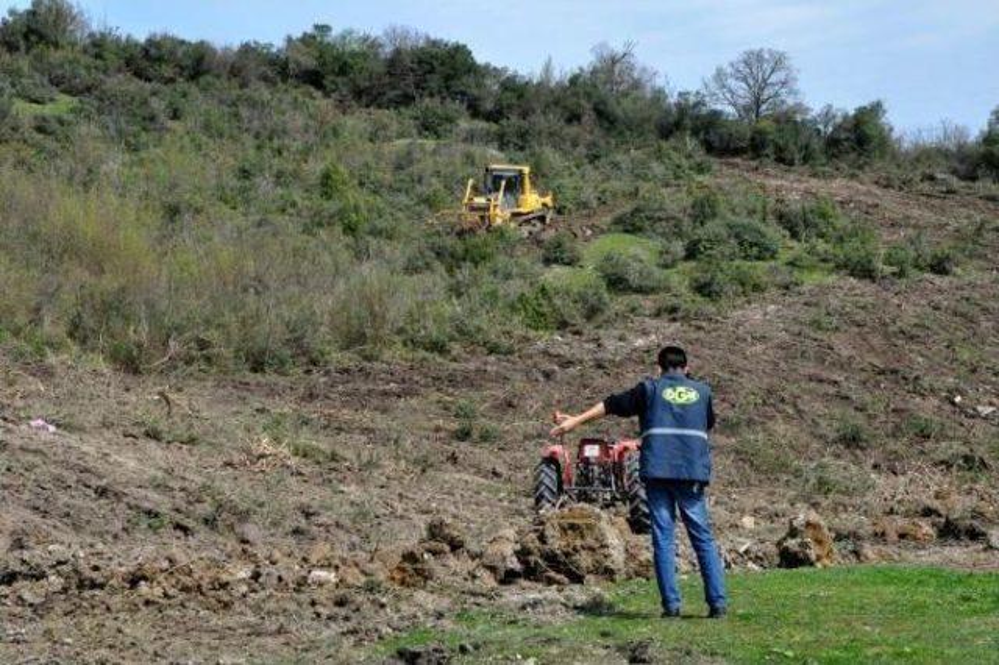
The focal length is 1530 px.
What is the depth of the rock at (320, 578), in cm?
1221.9
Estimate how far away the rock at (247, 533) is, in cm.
1614.1
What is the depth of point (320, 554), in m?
13.344
